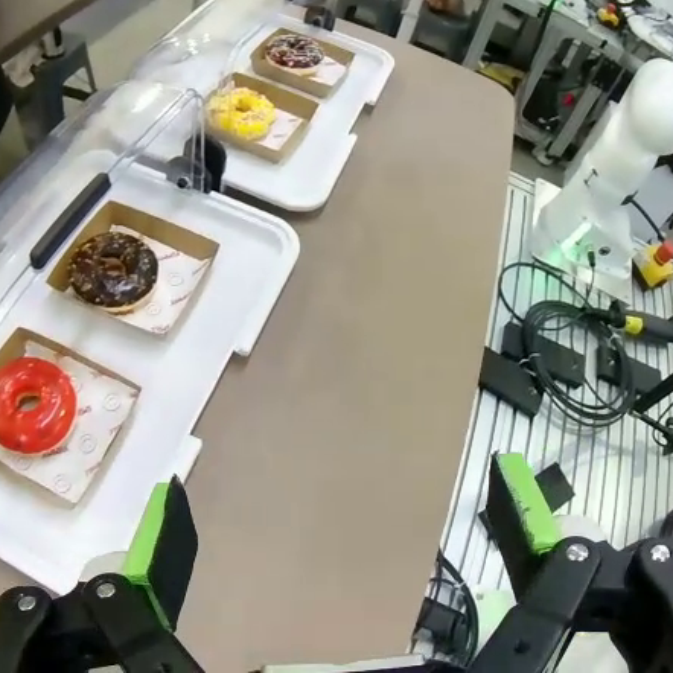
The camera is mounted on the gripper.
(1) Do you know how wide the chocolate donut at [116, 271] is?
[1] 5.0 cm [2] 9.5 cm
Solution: 2
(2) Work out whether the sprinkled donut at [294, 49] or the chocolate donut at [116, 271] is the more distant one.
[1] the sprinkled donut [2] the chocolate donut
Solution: 1
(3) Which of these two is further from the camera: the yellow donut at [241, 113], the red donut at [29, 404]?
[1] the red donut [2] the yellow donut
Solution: 2
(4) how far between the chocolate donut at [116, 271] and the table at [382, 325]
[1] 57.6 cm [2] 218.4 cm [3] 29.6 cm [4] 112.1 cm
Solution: 3
